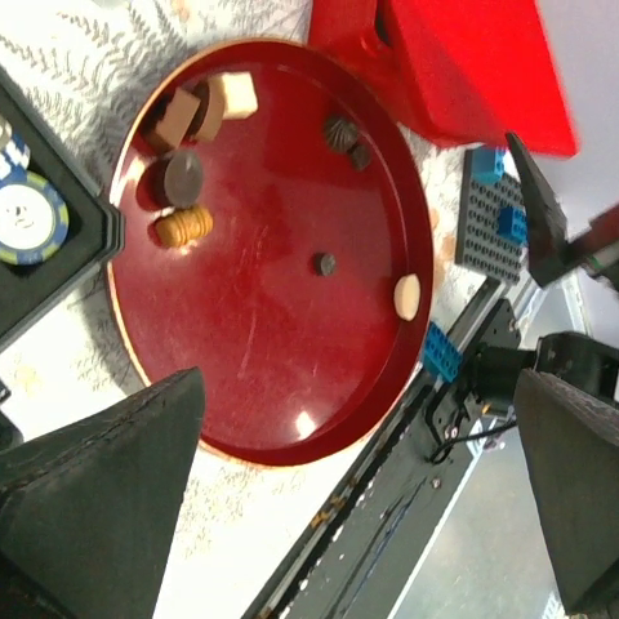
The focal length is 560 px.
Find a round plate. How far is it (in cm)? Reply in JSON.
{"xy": [297, 341], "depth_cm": 42.4}
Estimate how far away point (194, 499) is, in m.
0.36
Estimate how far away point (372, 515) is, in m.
0.50
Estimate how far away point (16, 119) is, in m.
0.24
